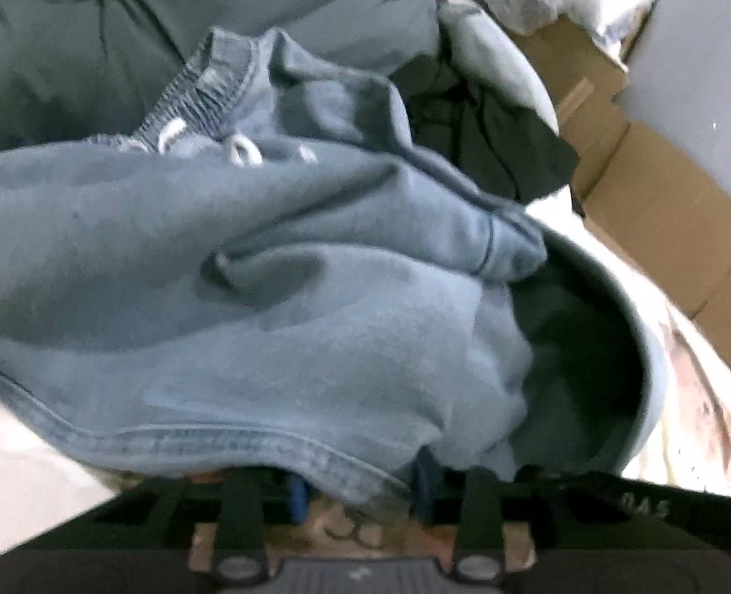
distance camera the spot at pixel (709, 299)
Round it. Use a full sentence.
In camera coordinates, the spot at pixel (709, 299) has a depth of 0.44m.
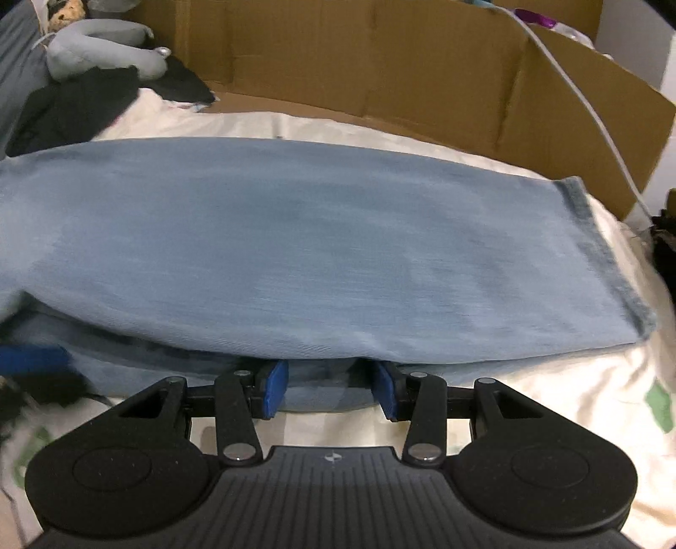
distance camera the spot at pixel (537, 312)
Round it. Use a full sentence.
In camera coordinates, the spot at pixel (537, 312) has a depth of 0.18m.
